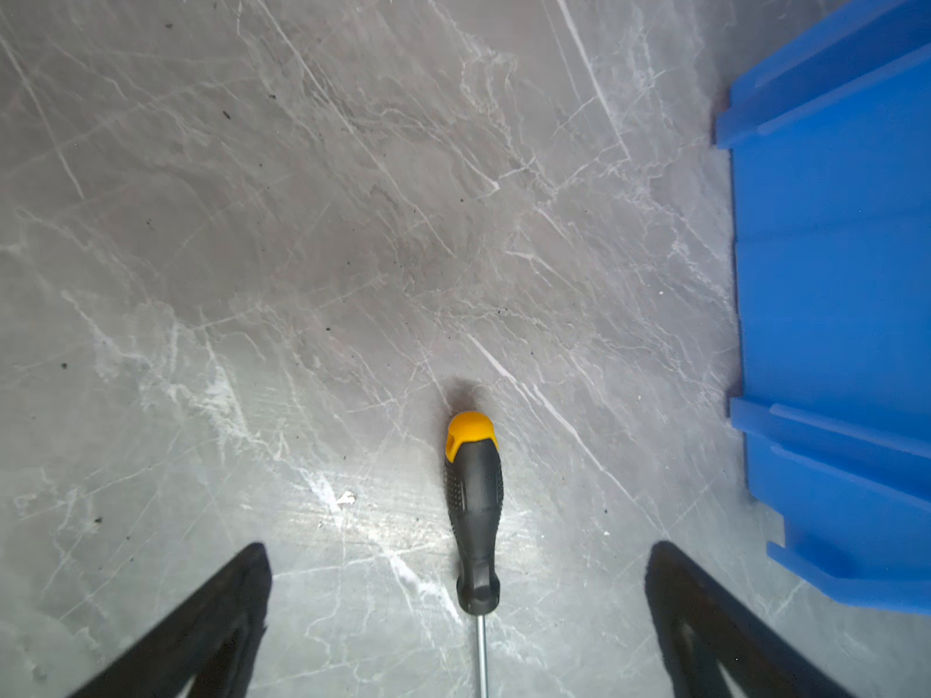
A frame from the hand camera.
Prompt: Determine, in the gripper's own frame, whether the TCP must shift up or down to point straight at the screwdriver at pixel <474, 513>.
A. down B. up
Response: A.

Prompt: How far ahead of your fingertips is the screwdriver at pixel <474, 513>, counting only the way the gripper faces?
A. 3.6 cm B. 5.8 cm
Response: B.

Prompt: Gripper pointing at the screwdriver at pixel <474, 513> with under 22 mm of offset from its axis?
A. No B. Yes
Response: A.

